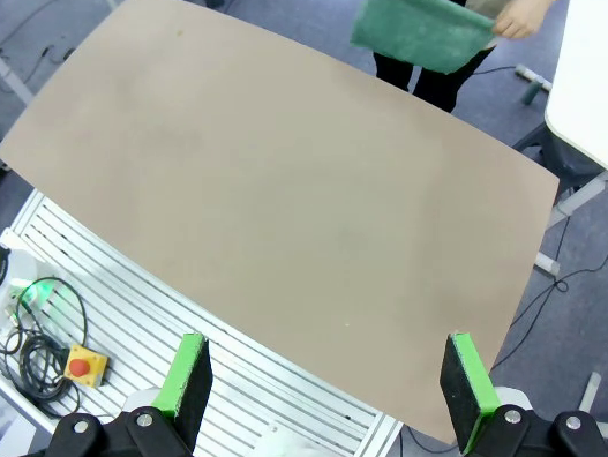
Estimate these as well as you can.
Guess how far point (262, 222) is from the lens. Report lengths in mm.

Roughly 767 millimeters from the viewpoint.

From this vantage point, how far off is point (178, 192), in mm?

The camera is 787 millimeters from point (178, 192).

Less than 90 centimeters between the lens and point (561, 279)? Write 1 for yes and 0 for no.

0

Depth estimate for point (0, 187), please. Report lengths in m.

Around 1.826 meters.

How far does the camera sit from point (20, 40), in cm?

Maybe 213.1 centimeters.

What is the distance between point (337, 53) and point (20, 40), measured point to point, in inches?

I get 83.1 inches.

